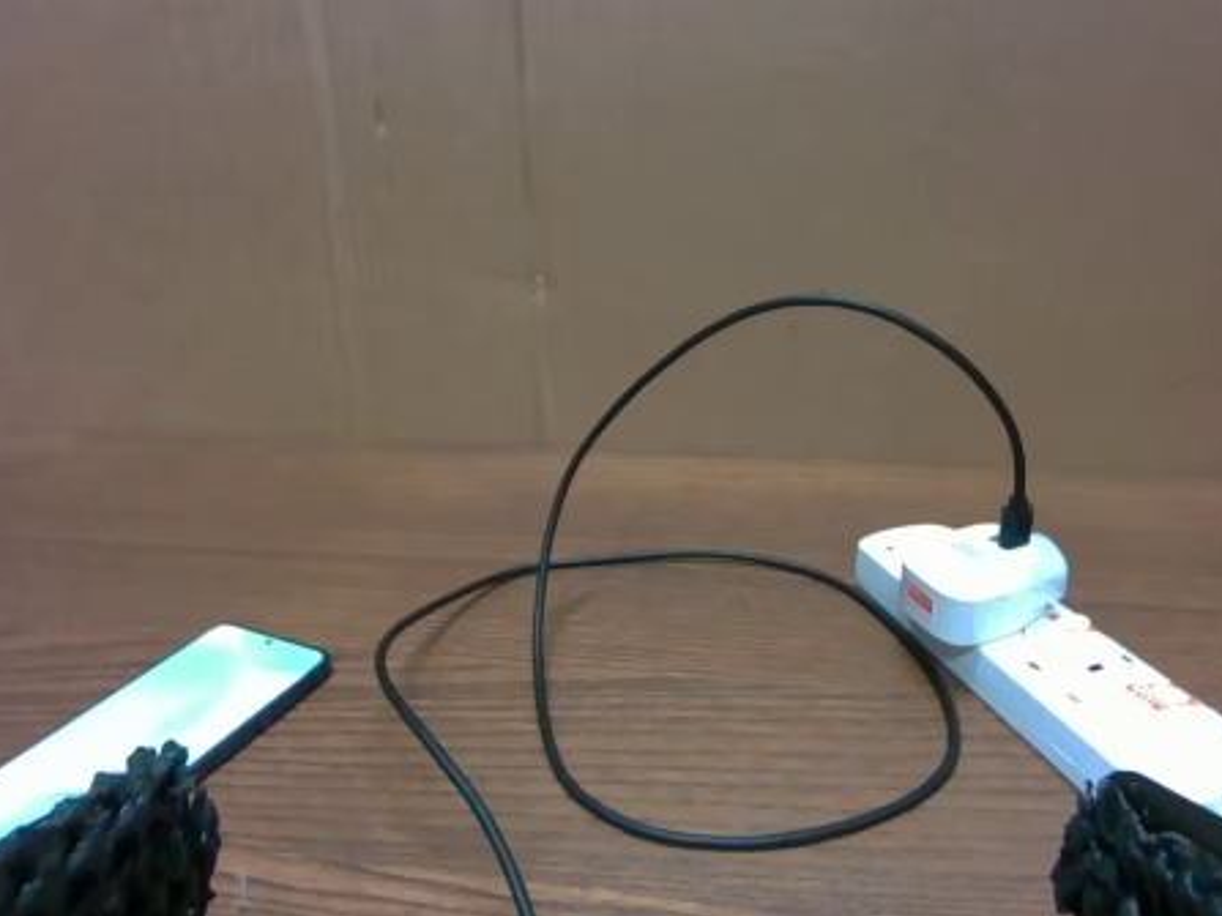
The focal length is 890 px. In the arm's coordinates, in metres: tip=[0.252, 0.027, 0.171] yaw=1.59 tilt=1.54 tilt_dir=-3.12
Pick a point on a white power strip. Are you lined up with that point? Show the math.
White power strip: at (1078, 693)
Going straight down, the gripper lands: below the image
Offset right in the image ≈ 0.165 m
Offset up in the image ≈ 0.215 m
Image right, in the arm's axes = (cos(yaw), sin(yaw)) = (cos(1.59), sin(1.59)) = (-0.019, 1.000)
Image up, in the arm's axes = (-sin(yaw), cos(yaw)) = (-1.000, -0.019)
Move = offset right × image right + offset up × image up = 0.165 × (-0.019, 1.000) + 0.215 × (-1.000, -0.019) = (-0.218, 0.161) m
New position = tip + move = (0.252, 0.027) + (-0.218, 0.161) = (0.034, 0.188) m
Length of the move = √((-0.218)² + 0.161²) = 0.271 m
Lined up (within 0.02 m)? 0.271 ≥ 0.02, so no
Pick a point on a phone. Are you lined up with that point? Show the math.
Phone: at (209, 698)
Going straight down, the gripper lands: below the image
Offset right in the image ≈ -0.202 m
Offset up in the image ≈ 0.237 m
Image right, in the arm's axes = (cos(yaw), sin(yaw)) = (cos(1.59), sin(1.59)) = (-0.019, 1.000)
Image up, in the arm's axes = (-sin(yaw), cos(yaw)) = (-1.000, -0.019)
Move = offset right × image right + offset up × image up = -0.202 × (-0.019, 1.000) + 0.237 × (-1.000, -0.019) = (-0.233, -0.207) m
New position = tip + move = (0.252, 0.027) + (-0.233, -0.207) = (0.019, -0.180) m
Length of the move = √((-0.233)² + (-0.207)²) = 0.312 m
Lined up (within 0.02 m)? 0.312 ≥ 0.02, so no
